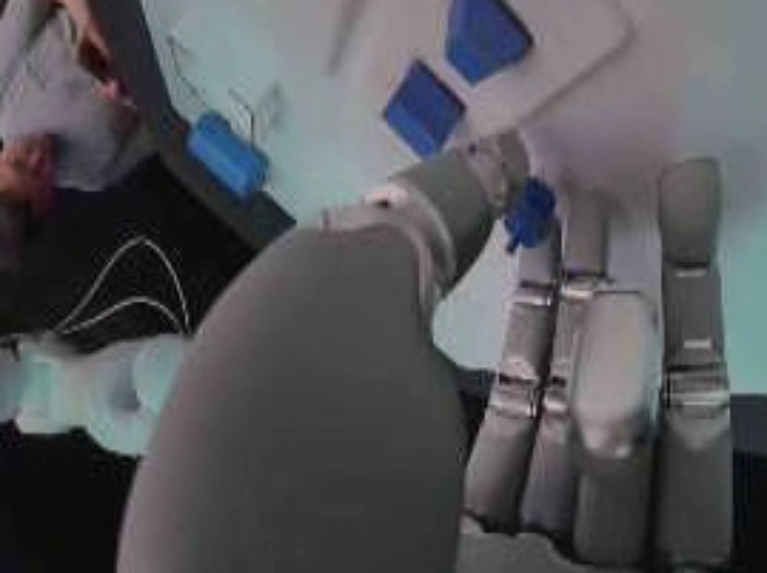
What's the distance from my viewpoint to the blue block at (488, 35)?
3.4 inches
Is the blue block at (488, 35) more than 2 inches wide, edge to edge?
No
